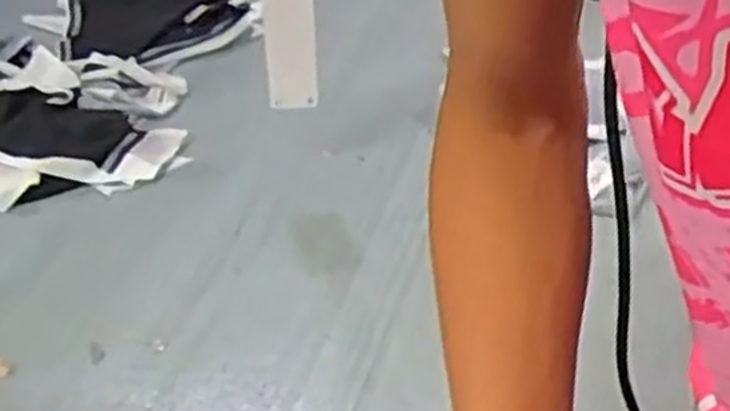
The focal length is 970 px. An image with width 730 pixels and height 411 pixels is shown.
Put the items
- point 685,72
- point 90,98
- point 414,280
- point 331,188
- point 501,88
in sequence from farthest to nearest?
point 90,98 > point 331,188 > point 414,280 > point 501,88 > point 685,72

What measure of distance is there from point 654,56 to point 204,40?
1016mm

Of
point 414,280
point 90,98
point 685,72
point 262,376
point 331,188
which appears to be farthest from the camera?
point 90,98

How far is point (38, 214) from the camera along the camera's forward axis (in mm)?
908

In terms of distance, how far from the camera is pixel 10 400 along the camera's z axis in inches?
27.49

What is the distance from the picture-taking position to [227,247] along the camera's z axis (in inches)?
33.36

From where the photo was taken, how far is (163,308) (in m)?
0.771

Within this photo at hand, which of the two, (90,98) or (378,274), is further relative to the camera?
(90,98)

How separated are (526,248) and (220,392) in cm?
34.6

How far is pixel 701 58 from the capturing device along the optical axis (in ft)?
0.795

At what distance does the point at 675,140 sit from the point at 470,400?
0.185 m

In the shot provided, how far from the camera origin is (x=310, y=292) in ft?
2.568

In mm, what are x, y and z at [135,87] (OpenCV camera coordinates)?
(-249, -128, 1070)

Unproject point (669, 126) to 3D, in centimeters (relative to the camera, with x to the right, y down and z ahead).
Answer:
(8.2, -2.1, 26.0)

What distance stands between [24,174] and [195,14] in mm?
421

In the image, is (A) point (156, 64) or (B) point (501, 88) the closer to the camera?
(B) point (501, 88)

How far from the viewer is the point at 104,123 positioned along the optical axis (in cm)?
100.9

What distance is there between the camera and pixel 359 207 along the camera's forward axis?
89.0 cm

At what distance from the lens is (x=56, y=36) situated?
1276mm

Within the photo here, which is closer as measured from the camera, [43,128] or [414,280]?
[414,280]

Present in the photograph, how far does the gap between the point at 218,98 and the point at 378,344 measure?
0.477 meters

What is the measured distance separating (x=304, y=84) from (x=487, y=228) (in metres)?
0.470

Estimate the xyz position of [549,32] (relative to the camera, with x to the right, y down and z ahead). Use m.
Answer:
(0.072, -0.068, 0.379)
